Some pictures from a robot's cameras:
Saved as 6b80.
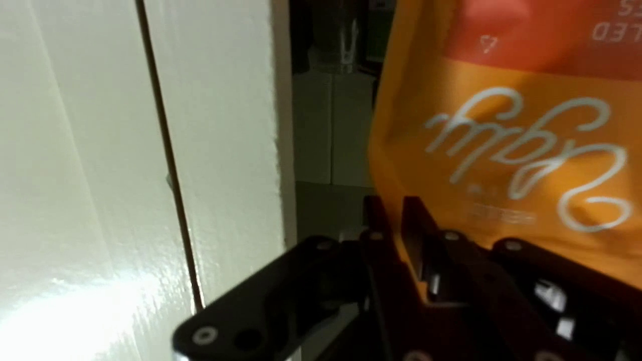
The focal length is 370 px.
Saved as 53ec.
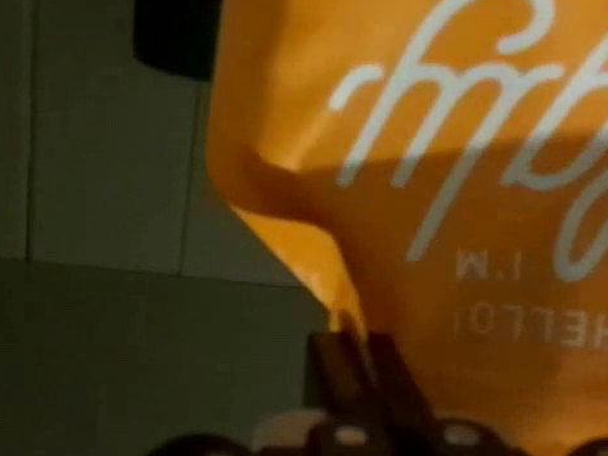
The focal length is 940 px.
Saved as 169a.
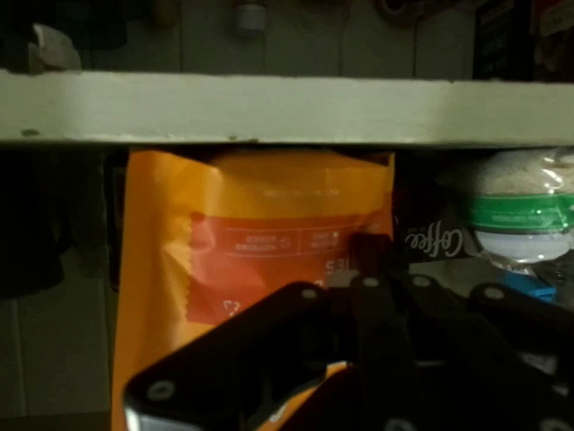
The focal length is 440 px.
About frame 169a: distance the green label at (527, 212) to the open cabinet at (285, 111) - 14.6 cm.
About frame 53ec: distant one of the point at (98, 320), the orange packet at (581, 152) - The point at (98, 320).
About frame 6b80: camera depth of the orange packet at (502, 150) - 15.6 cm.
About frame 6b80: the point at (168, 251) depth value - 17.2 cm.
